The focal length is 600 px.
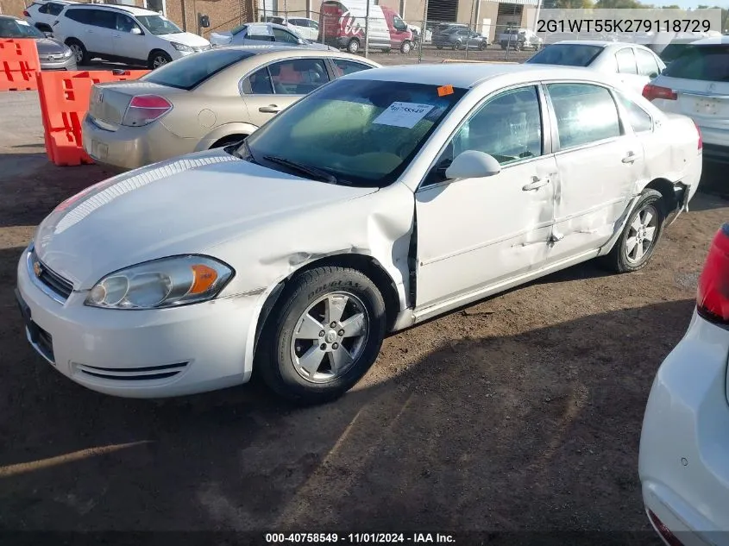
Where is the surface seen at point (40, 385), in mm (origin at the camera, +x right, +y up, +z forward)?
(-1720, -596, 3203)

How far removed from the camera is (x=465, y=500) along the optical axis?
2.56 meters

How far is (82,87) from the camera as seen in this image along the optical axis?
24.1 feet

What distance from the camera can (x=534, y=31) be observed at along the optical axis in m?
43.5

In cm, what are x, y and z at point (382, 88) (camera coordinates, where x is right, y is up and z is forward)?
(11, 117, 382)

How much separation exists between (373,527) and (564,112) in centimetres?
290

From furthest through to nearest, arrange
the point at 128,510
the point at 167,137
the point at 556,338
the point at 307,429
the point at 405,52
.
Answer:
the point at 405,52 > the point at 167,137 > the point at 556,338 > the point at 307,429 > the point at 128,510

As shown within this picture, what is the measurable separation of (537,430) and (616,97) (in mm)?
2652

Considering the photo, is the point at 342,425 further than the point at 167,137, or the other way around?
the point at 167,137

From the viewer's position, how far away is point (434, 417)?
122 inches

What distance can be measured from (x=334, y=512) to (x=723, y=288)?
1.68 metres

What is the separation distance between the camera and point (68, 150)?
7332 millimetres

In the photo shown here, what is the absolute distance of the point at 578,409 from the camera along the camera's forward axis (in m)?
3.21

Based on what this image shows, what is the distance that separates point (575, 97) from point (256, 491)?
322 cm

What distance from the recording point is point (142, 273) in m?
2.59

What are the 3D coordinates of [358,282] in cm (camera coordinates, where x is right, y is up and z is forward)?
(-3, -5, 303)

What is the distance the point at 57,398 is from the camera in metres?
3.11

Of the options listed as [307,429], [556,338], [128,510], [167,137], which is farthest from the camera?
[167,137]

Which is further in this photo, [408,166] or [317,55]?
[317,55]

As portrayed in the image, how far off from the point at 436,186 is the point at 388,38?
1135 inches

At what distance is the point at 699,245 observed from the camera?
5742 millimetres

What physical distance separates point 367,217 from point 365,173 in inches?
14.5

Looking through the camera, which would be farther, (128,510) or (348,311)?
(348,311)
